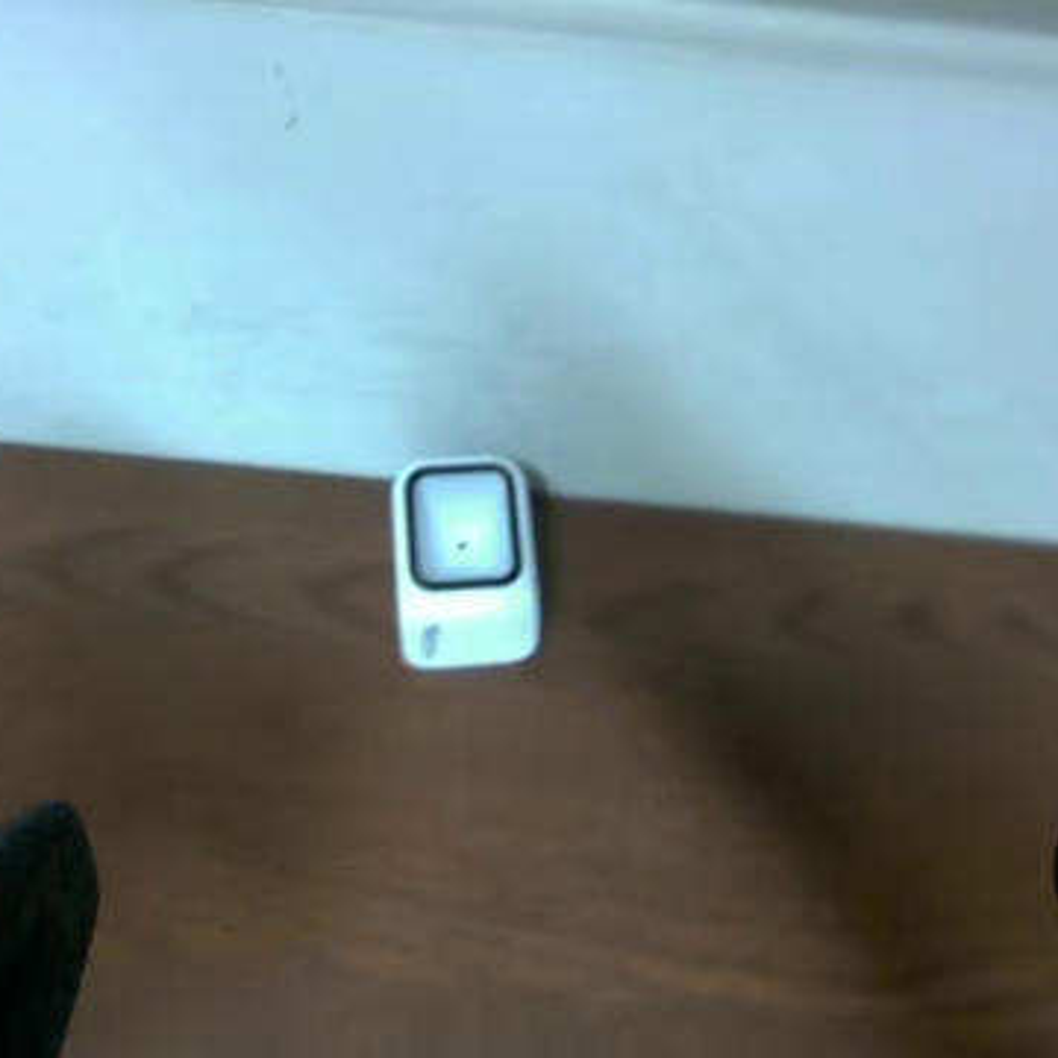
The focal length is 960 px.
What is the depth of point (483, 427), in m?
0.690
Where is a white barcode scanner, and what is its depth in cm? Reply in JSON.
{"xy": [459, 498], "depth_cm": 63.0}
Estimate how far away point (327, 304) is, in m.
0.611
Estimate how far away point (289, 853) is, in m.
0.567
